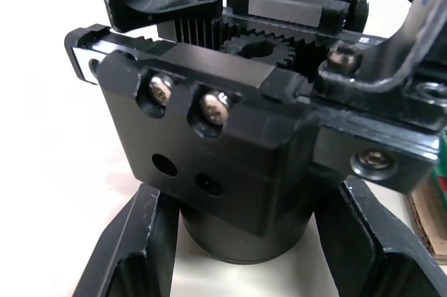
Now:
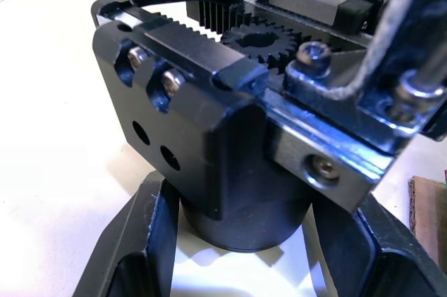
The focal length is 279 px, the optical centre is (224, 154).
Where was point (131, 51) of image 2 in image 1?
[153, 80]
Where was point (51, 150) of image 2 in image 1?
[29, 206]
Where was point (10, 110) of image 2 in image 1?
out of view
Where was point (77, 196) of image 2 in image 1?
[80, 250]
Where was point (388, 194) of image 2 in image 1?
hidden
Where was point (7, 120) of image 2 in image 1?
out of view
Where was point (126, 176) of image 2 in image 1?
hidden
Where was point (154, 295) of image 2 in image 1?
on the gripper
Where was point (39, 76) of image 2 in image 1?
out of view
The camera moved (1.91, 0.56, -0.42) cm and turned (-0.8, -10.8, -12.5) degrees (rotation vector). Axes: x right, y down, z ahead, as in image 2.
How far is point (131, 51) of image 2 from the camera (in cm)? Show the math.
Same point in image 1: (153, 80)
Lens distortion: small
With the camera's turn undone = (153, 80) rotated by (0.8, 10.8, 12.5) degrees = (224, 70)
Disparity in x = 224 − 131 = 93 px
Pixels from centre = 224 − 224 = 0 px
Depth = (focal length × move right − pixels from centre × move ahead) / disparity = (279 × 1.91 − 0 × (-0.42)) / 93 = (532.89 − 0) / 93 = 532.89 / 93 = 5.7 cm
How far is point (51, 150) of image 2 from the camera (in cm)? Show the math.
Same point in image 1: (29, 206)
Lens distortion: small
With the camera's turn undone = (29, 206) rotated by (0.8, 10.8, 12.5) degrees = (94, 163)
Disparity in x = 94 − 51 = 43 px
Pixels from centre = 94 − 224 = -130 px
Depth = (focal length × move right − pixels from centre × move ahead) / disparity = (279 × 1.91 − (-130) × (-0.42)) / 43 = (532.89 − 54.6) / 43 = 478.29 / 43 = 11.1 cm
